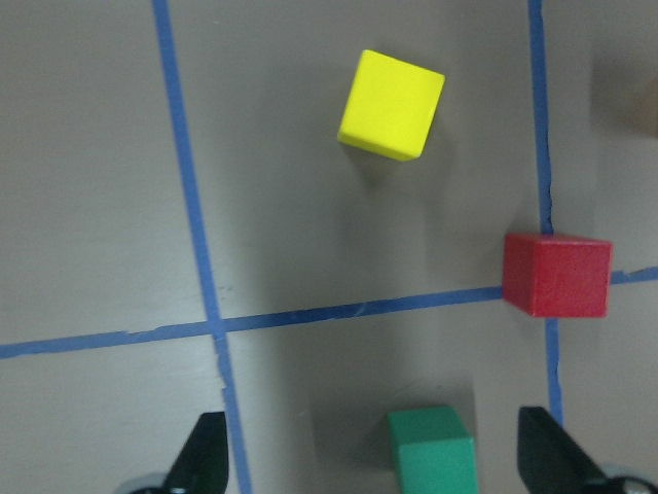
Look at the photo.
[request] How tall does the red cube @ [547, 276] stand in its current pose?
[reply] I'd say 0.05 meters.
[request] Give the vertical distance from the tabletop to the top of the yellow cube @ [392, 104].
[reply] It reaches 0.05 meters.
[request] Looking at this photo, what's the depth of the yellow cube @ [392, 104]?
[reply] Around 0.27 meters.
